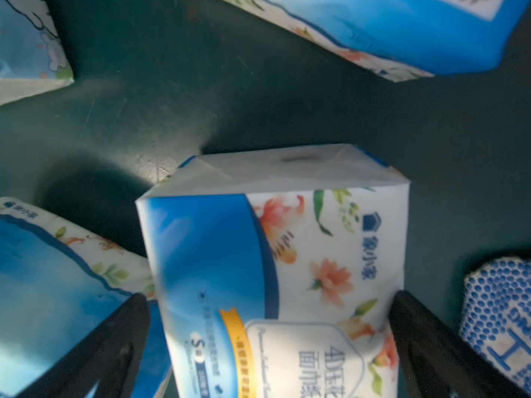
Operator: Moving the pale blue pack located at (14, 281) horizontally to reach the floral pack located at (274, 231): right or left?
Robot: right
Operator: If the pale blue pack located at (14, 281) stays put, does the blue barcode pack located at (417, 15) need a nudge closer to the camera or farther from the camera to meet it?
Robot: farther
Operator: Which horizontal direction in the frame leads the blue barcode pack located at (417, 15) to the pale blue pack located at (14, 281)?
Robot: left
